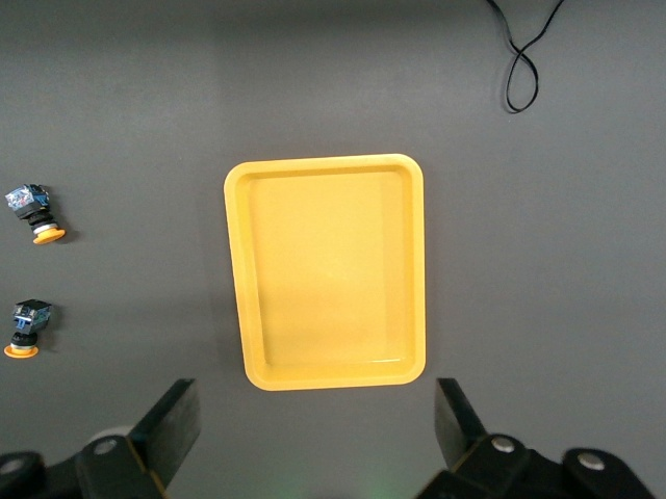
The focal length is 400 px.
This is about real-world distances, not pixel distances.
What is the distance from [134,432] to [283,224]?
0.47 m

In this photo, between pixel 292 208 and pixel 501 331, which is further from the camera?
pixel 501 331

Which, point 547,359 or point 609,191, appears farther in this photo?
point 547,359

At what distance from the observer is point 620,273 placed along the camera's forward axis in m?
0.58

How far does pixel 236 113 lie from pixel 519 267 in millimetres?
455

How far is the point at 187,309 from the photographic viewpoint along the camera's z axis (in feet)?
1.97

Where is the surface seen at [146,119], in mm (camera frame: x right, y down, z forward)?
(-259, -180, 545)

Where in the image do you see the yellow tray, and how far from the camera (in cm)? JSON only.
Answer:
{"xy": [328, 272], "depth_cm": 58.6}

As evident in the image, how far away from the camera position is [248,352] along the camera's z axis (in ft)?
1.94

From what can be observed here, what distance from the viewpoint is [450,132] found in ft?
1.79

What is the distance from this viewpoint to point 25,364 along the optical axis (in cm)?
62.3

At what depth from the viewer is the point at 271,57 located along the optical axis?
0.53 meters

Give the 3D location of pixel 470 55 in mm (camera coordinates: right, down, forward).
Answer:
(177, -257, 525)

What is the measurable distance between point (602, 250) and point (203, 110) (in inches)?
23.46

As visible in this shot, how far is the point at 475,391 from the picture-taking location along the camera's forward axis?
2.051 feet

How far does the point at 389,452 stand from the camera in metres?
0.65

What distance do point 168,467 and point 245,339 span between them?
1.548 ft
